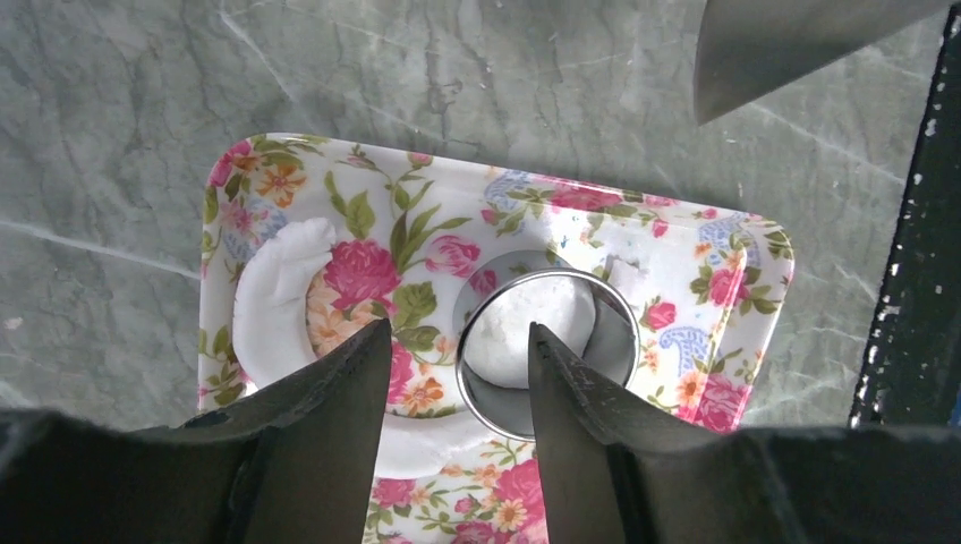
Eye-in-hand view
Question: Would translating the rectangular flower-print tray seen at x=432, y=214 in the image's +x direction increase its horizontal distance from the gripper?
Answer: No

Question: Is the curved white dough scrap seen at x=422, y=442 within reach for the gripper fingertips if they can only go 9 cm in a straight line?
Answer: Yes

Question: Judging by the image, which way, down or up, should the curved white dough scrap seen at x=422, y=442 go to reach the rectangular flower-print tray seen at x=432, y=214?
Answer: Up

